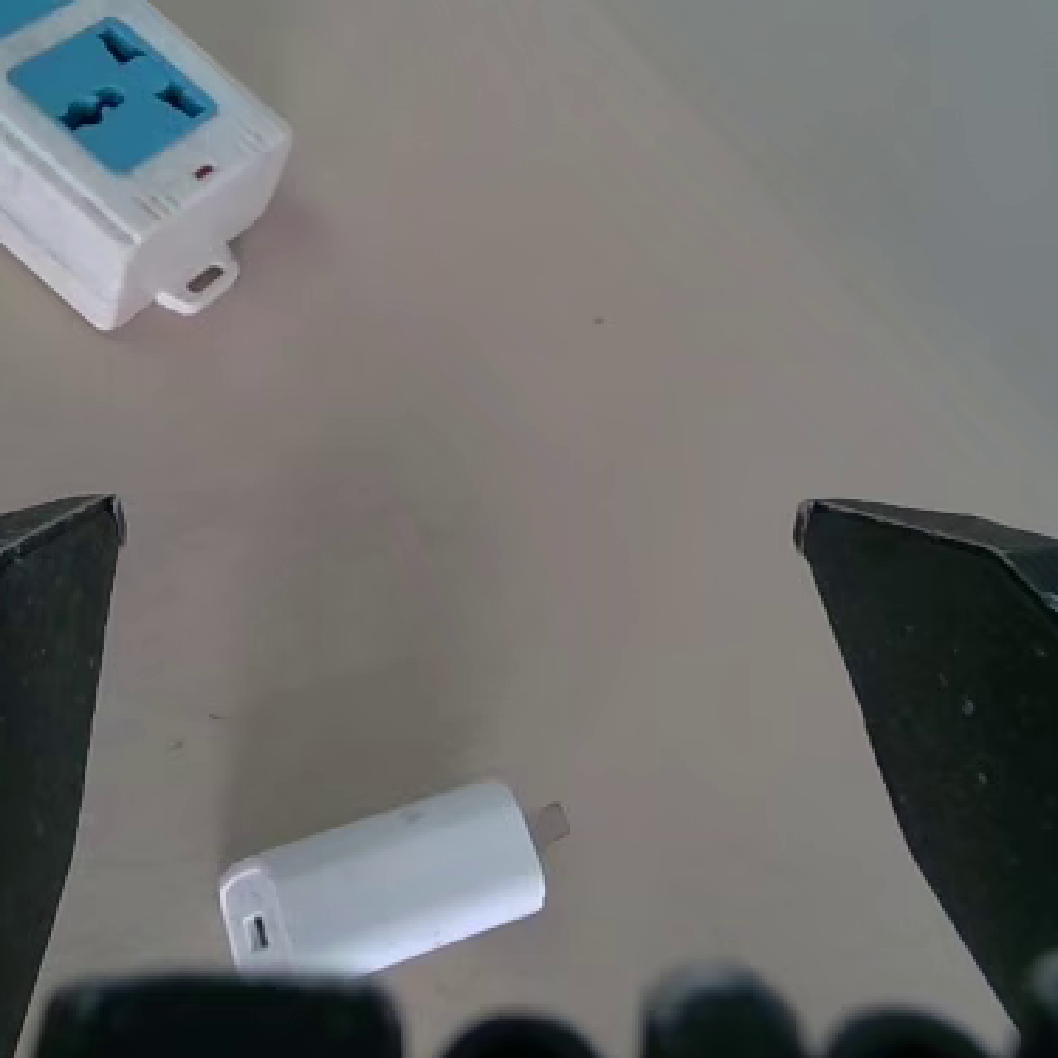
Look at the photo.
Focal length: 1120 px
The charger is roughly 22 mm across.
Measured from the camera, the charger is 180 mm away.
